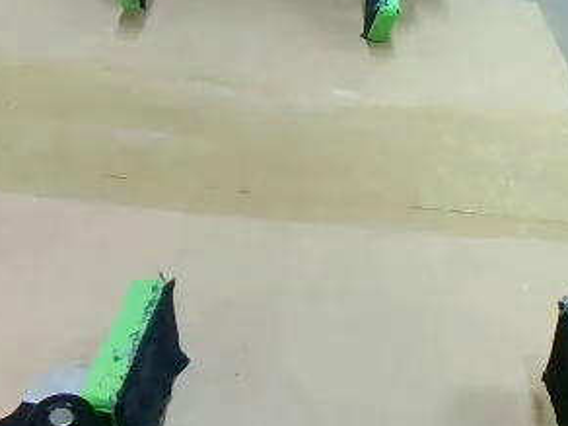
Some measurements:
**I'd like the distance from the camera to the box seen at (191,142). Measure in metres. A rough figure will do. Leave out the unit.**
0.20

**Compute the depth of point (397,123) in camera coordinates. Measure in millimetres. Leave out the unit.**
208

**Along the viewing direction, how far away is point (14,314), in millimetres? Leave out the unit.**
152

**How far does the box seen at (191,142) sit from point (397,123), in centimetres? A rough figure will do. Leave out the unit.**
6

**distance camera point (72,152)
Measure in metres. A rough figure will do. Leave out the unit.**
0.19

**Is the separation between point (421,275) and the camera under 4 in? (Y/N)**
N

